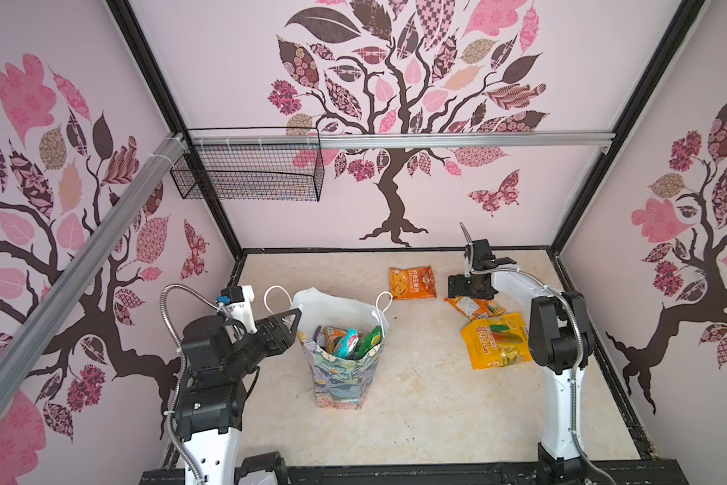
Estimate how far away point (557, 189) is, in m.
1.13
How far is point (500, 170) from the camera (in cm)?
104.9
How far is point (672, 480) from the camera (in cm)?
77.8
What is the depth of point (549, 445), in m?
0.67
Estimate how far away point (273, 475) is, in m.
0.64
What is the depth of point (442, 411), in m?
0.87
